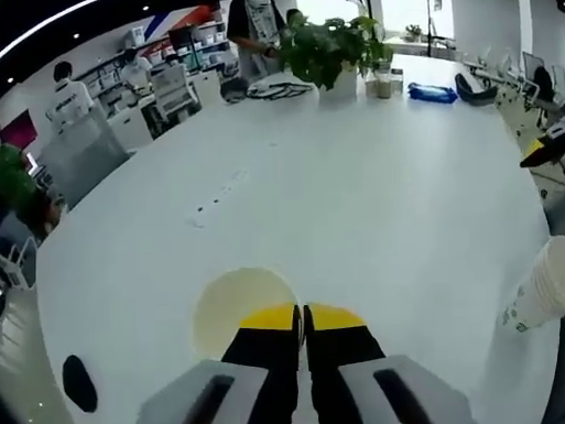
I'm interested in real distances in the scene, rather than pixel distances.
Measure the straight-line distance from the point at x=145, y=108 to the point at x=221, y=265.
About 9 feet.
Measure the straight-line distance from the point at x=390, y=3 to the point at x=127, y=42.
About 19 feet.
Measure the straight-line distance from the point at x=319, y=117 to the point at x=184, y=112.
About 8 feet.
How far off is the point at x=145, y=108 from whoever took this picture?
About 7 feet.
